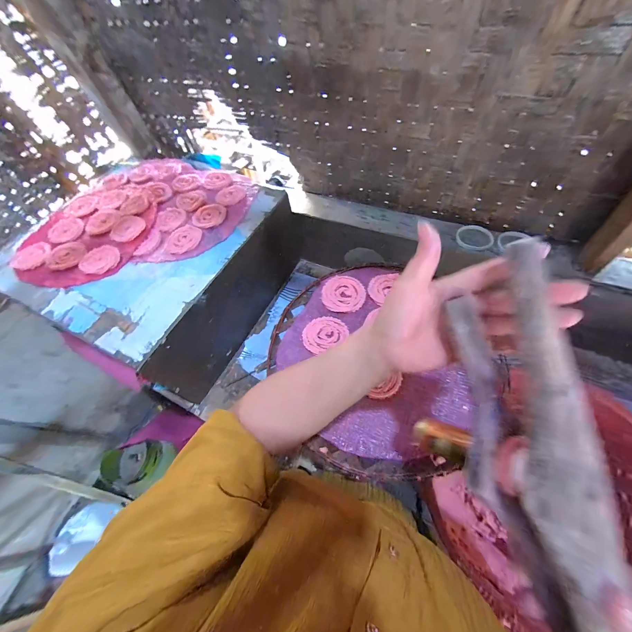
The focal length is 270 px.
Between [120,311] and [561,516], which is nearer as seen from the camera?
[561,516]

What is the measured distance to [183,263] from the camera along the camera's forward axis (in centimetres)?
59.6

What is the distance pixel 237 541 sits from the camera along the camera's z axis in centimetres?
20.7

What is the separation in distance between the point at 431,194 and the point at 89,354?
1.34m

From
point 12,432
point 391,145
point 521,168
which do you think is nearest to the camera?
point 521,168

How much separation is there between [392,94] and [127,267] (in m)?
0.70

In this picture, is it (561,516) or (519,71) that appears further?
(519,71)

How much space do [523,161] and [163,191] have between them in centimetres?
87.2

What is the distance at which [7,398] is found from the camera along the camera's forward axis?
89.8 cm

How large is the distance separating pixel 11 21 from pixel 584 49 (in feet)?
4.31

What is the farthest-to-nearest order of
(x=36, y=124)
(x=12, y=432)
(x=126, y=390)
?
(x=126, y=390) → (x=12, y=432) → (x=36, y=124)

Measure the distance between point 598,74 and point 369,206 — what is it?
50.1cm

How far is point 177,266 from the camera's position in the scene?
1.949 feet

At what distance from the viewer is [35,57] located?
77.4cm

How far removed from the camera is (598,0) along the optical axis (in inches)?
14.66

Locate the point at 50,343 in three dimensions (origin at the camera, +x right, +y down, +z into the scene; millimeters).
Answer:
(-931, 95, 937)

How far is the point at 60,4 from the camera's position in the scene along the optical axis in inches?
28.11

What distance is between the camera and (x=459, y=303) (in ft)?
0.70

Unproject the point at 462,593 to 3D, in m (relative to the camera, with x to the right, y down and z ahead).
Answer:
(0.137, 0.259, 0.250)

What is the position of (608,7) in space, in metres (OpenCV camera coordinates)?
(0.409, -0.431, 0.374)

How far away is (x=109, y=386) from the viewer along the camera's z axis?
1.18 metres

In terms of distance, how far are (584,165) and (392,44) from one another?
1.462ft

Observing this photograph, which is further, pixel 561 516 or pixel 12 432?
pixel 12 432
